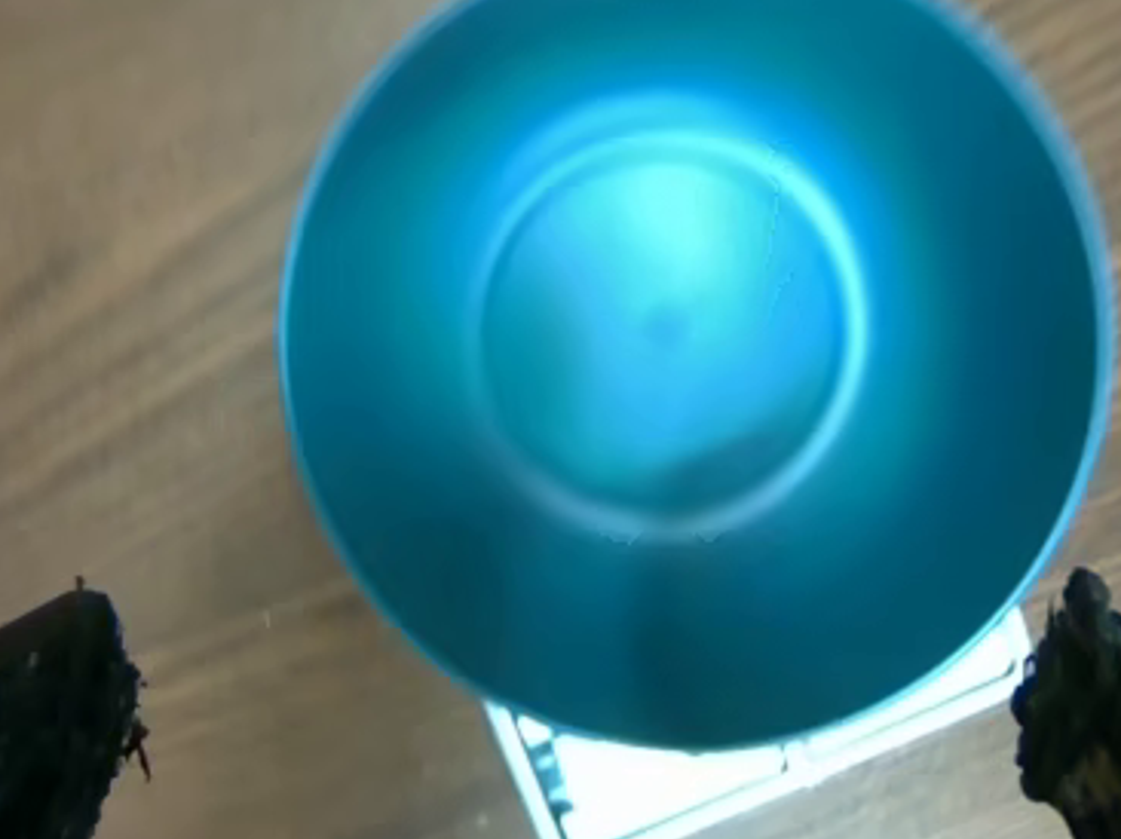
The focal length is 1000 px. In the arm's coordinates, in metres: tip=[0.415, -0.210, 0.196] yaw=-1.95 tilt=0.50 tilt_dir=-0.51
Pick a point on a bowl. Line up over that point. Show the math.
Bowl: at (696, 356)
Going straight down, the gripper lands at: (550, 452)
Gap right in the image: about 0.038 m
Gap up in the image: about 0.026 m
Image right, in the arm's axes = (cos(yaw), sin(yaw)) = (cos(-1.95), sin(-1.95)) = (-0.370, -0.929)
Image up, in the arm's axes = (-sin(yaw), cos(yaw)) = (0.929, -0.370)
Move = gap right * image right + gap up * image up = 0.038 * (-0.370, -0.929) + 0.026 * (0.929, -0.370) = (0.010, -0.045) m
Goal = tip + move = (0.415, -0.210) + (0.010, -0.045) = (0.425, -0.255) m
Distance to move = sqrt(0.010^2 + (-0.045)^2) = 0.046 m
Lined up to begin with (within 0.02 m)? 0.046 >= 0.02, so no
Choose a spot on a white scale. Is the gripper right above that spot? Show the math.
White scale: at (614, 797)
Going straight down, the gripper lands at: (550, 452)
Gap right in the image: about 0.021 m
Gap up in the image: about -0.100 m
Image right, in the arm's axes = (cos(yaw), sin(yaw)) = (cos(-1.95), sin(-1.95)) = (-0.370, -0.929)
Image up, in the arm's axes = (-sin(yaw), cos(yaw)) = (0.929, -0.370)
Move = gap right * image right + gap up * image up = 0.021 * (-0.370, -0.929) + (-0.100) * (0.929, -0.370) = (-0.101, 0.017) m
Goal = tip + move = (0.415, -0.210) + (-0.101, 0.017) = (0.314, -0.193) m
Distance to move = sqrt((-0.101)^2 + 0.017^2) = 0.102 m
Lined up (within 0.02 m)? 0.102 >= 0.02, so no
